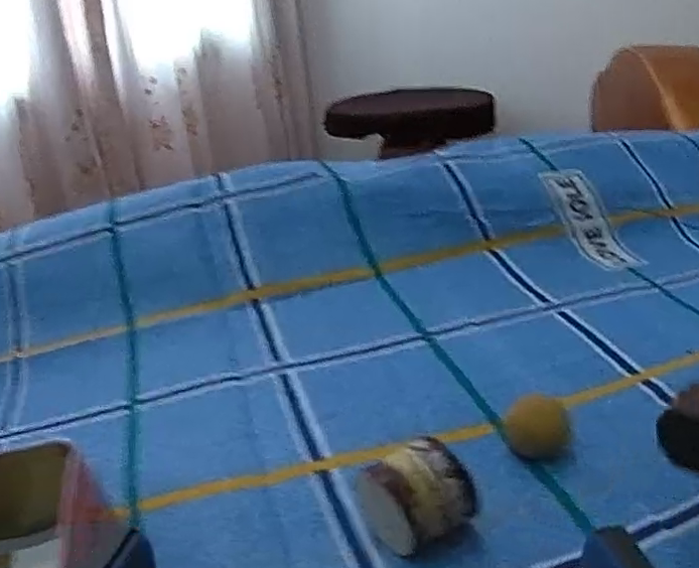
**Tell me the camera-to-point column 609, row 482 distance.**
The z-distance from the camera to point column 609, row 482 is 8.2 inches.

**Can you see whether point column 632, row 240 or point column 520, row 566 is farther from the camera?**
Ranking point column 632, row 240 and point column 520, row 566 by depth, the farther comes out as point column 632, row 240.

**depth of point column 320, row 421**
Looking through the camera, point column 320, row 421 is about 10.4 inches away.

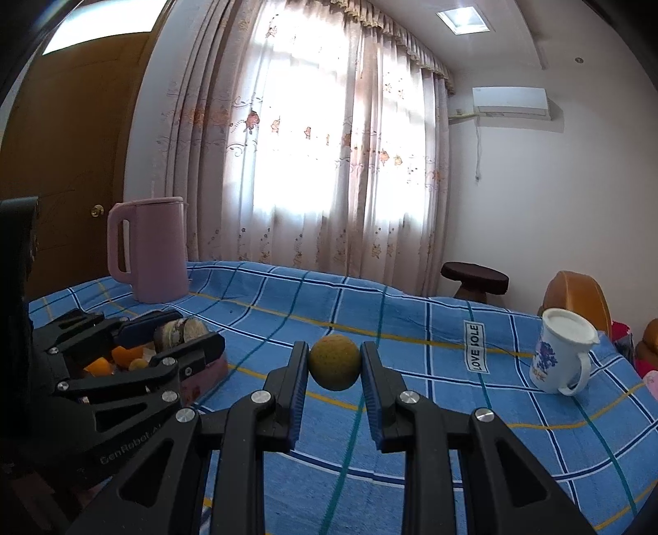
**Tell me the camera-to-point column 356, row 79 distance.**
The z-distance from the camera to point column 356, row 79 is 47.1 inches.

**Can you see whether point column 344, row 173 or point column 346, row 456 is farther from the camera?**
Ranking point column 344, row 173 and point column 346, row 456 by depth, the farther comes out as point column 344, row 173.

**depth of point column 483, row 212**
Looking through the camera, point column 483, row 212 is about 80.5 inches away.

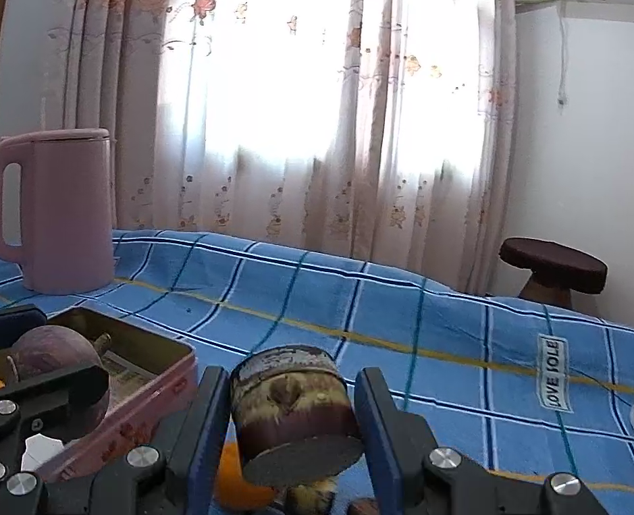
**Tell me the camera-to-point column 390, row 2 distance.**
The z-distance from the camera to point column 390, row 2 is 57.0 inches.

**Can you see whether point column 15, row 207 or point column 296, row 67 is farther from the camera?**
Ranking point column 15, row 207 and point column 296, row 67 by depth, the farther comes out as point column 296, row 67.

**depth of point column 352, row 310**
Looking through the camera, point column 352, row 310 is about 18.1 inches away.

